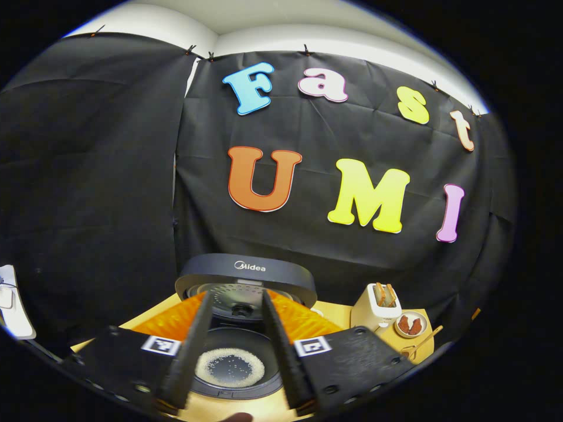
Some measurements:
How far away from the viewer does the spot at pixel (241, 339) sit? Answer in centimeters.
around 32.4 centimeters
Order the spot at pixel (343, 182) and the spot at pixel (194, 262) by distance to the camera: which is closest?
the spot at pixel (194, 262)
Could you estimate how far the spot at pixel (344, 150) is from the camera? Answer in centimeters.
around 69.6 centimeters
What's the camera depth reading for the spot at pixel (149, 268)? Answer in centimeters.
around 71.6 centimeters
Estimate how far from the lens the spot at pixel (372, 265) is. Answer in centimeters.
around 71.7 centimeters
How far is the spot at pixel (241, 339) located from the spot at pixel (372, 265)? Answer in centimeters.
around 62.5 centimeters
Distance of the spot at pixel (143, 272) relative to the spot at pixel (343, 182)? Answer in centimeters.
around 102.9 centimeters
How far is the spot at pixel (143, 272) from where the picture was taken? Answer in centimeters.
around 69.0 centimeters
